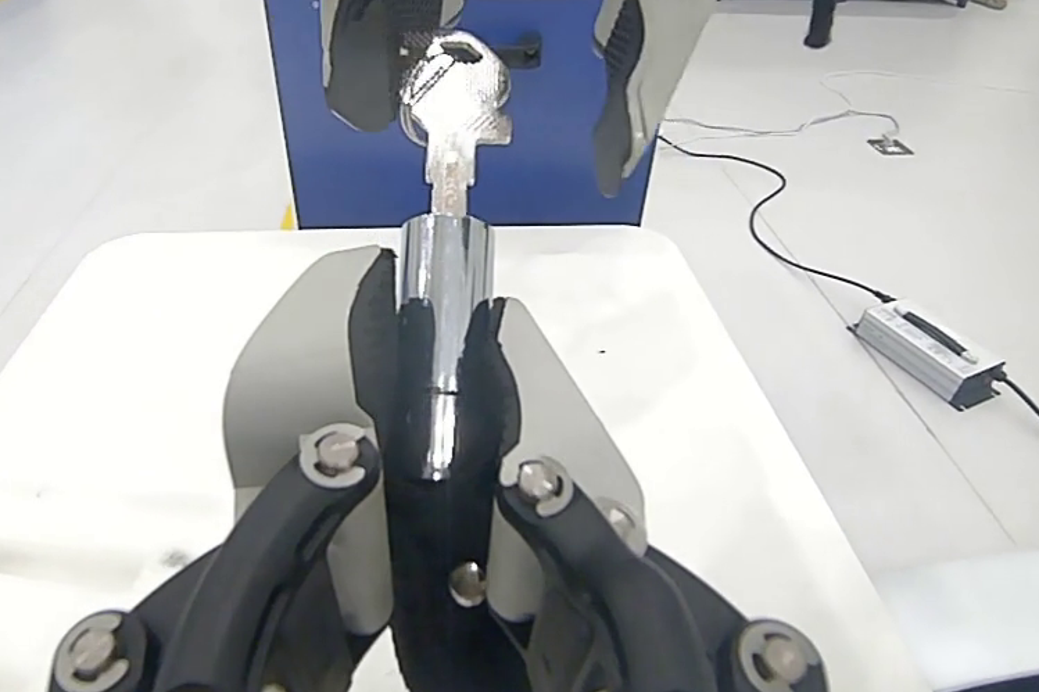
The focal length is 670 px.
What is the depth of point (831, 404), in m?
1.337
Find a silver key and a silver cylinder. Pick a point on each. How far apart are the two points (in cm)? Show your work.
Silver key: at (455, 94), depth ≈ 14.5 cm
Silver cylinder: at (450, 268), depth ≈ 12.7 cm
Gap across the image ≈ 3.9 cm
Depth gap = 14.5 - 12.7 = 1.8 cm
Distance = sqrt(gap across the image^2 + depth gap^2) = sqrt(3.9^2 + 1.8^2) = 4.3 cm
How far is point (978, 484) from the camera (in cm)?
117.1
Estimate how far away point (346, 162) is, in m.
0.730
